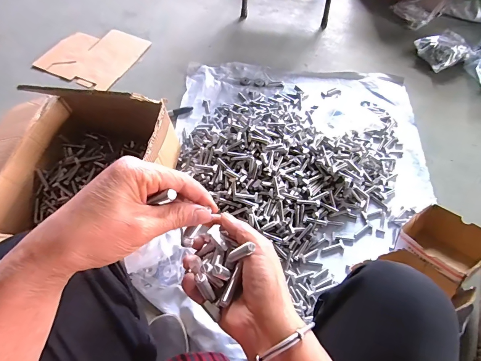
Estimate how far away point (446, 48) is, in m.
1.010
